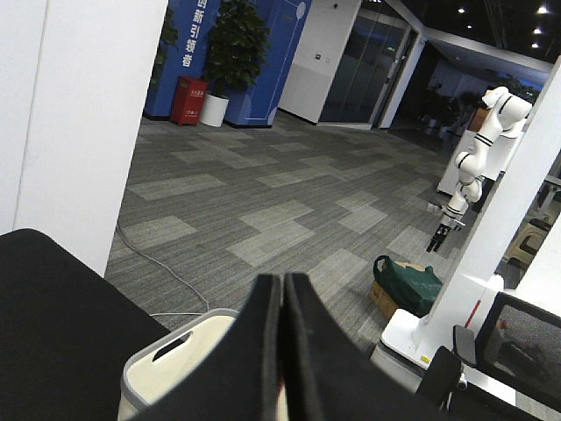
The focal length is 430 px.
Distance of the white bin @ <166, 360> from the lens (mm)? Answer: Roughly 653 mm.
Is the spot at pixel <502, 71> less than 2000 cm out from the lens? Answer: yes
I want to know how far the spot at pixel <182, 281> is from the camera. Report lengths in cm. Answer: 239.2 cm or so.
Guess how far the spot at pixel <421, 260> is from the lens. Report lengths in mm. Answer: Somewhere near 3573 mm.
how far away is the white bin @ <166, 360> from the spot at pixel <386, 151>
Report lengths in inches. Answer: Best guess: 256.8 in.
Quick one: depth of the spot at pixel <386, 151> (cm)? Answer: About 684.1 cm.
